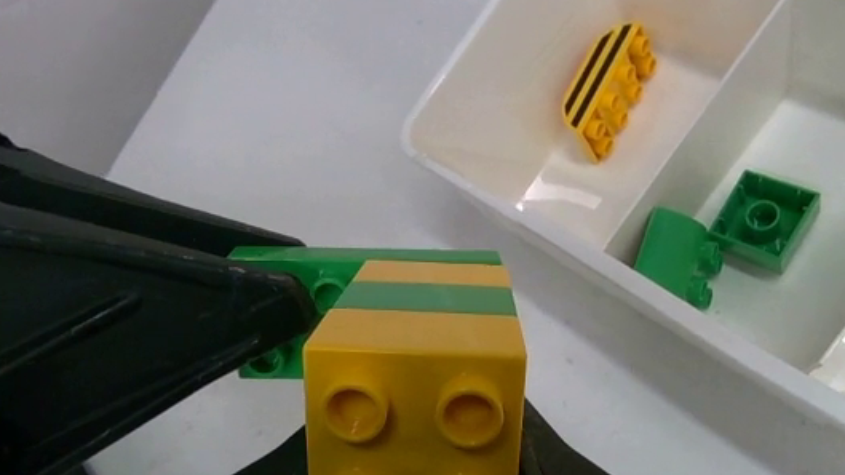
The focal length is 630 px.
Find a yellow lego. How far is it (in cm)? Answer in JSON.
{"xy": [603, 93], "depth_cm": 30.4}
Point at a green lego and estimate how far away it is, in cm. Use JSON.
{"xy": [765, 216], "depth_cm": 26.5}
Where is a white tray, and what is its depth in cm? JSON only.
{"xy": [809, 50], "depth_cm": 25.9}
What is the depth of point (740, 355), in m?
0.188
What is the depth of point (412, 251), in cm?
14.7
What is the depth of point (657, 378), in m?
0.290
